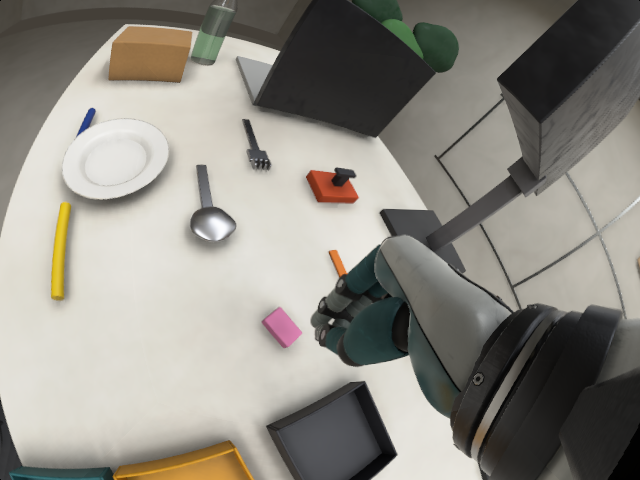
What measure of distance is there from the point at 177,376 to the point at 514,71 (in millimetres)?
384

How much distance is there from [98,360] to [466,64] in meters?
2.752

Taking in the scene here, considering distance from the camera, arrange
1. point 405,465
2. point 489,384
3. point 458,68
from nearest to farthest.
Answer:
1. point 489,384
2. point 405,465
3. point 458,68

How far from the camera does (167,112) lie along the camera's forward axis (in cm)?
32.4

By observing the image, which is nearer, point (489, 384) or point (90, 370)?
point (489, 384)

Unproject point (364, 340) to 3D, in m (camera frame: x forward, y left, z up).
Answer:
(0.100, -0.020, -0.045)

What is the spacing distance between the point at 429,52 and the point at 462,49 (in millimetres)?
935

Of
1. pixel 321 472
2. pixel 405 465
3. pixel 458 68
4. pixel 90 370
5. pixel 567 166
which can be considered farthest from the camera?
pixel 458 68

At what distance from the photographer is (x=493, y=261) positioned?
1.667 meters

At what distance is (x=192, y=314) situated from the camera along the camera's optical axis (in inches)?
8.38

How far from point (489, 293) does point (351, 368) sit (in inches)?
9.85

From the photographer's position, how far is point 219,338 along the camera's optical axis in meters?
0.216

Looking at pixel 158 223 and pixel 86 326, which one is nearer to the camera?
pixel 86 326

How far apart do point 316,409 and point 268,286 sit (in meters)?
0.150

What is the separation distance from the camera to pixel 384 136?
2.424m

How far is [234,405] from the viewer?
0.186m

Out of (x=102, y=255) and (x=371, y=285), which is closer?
(x=371, y=285)

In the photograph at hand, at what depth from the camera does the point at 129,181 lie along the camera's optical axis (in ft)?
0.721

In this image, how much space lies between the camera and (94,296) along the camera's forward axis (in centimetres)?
15.9

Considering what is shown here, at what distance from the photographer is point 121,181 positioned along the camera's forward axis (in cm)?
22.4

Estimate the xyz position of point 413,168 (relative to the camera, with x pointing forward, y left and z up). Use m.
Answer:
(2.208, -0.934, 0.714)

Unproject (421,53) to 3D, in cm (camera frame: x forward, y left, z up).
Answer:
(116.5, -67.7, 124.5)

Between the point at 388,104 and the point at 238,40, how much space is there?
0.677 meters
